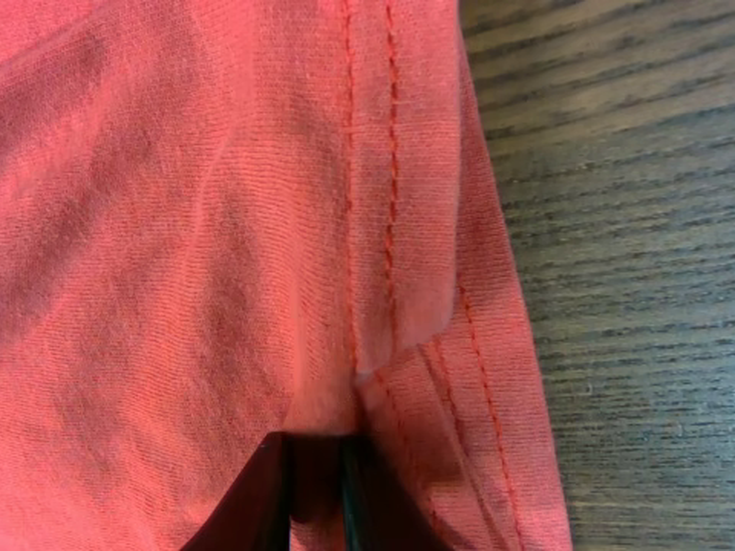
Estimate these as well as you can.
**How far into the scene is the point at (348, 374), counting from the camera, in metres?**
Its depth is about 0.091 metres.

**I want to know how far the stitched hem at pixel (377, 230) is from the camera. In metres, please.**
0.085 metres from the camera.

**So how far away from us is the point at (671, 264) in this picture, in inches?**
3.1 inches.

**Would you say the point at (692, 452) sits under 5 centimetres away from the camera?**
nope

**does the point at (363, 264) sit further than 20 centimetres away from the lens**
nope

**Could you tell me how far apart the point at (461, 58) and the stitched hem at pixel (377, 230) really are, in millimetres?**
Just about 30 millimetres.

